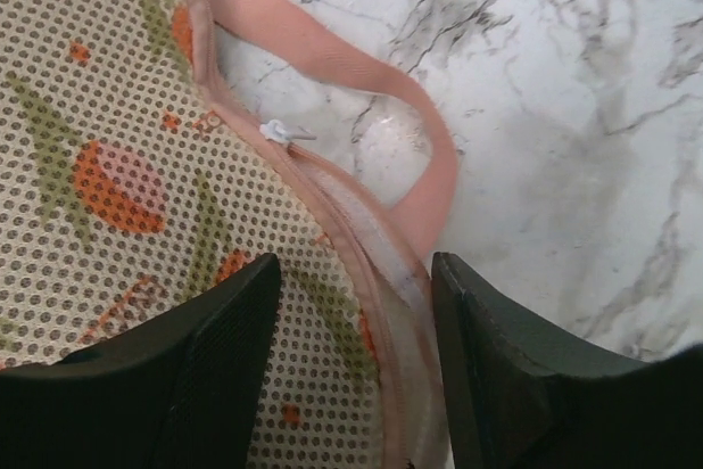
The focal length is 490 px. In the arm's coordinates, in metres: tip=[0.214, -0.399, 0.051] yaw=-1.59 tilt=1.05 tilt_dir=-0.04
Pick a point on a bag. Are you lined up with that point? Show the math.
Bag: at (98, 184)
Where the gripper would land if it went straight down: (354, 264)
Error right in the picture ≈ -0.070 m
Error up in the picture ≈ 0.021 m
Picture right, in the arm's axes = (cos(yaw), sin(yaw)) = (cos(-1.59), sin(-1.59)) = (-0.019, -1.000)
Picture up, in the arm's axes = (-sin(yaw), cos(yaw)) = (1.000, -0.019)
Move = error right * picture right + error up * picture up = -0.070 * (-0.019, -1.000) + 0.021 * (1.000, -0.019) = (0.022, 0.070) m
Goal = tip + move = (0.214, -0.399) + (0.022, 0.070) = (0.236, -0.329) m
Length of the move = sqrt(0.022^2 + 0.070^2) = 0.073 m
Lined up (within 0.02 m)? 0.073 >= 0.02, so no
